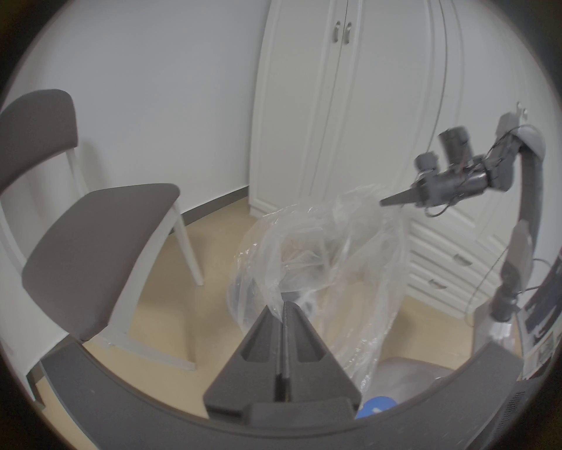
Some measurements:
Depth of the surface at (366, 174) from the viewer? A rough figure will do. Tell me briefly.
Roughly 54 cm from the viewpoint.

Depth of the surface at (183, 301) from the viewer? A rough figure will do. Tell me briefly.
Roughly 51 cm from the viewpoint.

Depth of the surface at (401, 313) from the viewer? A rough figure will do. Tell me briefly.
Roughly 55 cm from the viewpoint.

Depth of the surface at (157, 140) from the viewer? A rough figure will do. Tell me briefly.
Roughly 52 cm from the viewpoint.

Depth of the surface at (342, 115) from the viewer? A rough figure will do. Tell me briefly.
Roughly 48 cm from the viewpoint.

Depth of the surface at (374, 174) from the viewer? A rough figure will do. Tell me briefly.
Roughly 52 cm from the viewpoint.

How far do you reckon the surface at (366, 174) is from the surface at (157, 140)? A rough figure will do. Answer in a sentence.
The distance is about 93 cm.

